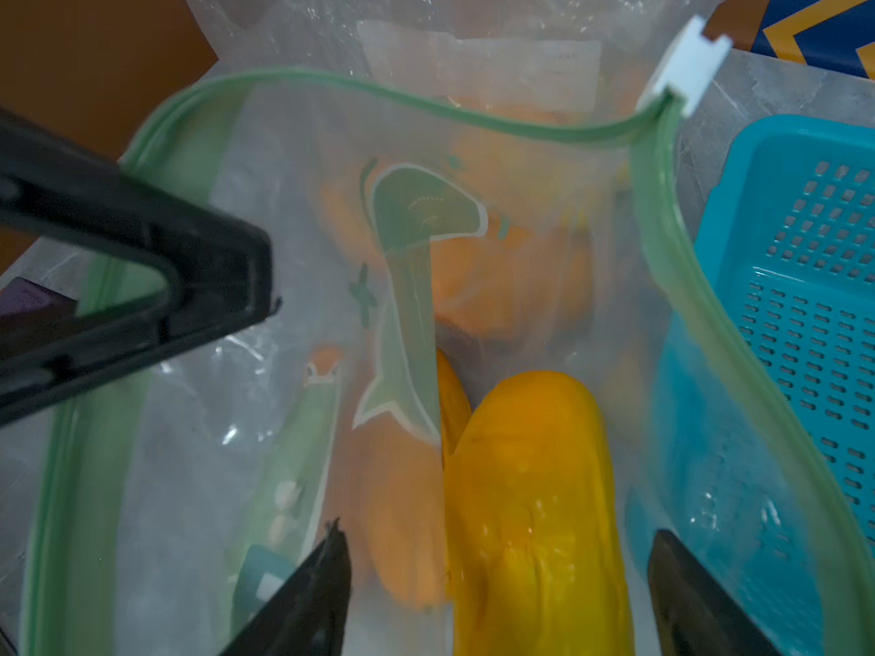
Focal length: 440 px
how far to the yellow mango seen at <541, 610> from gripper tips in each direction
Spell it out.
one centimetre right, then two centimetres down, then zero centimetres forward
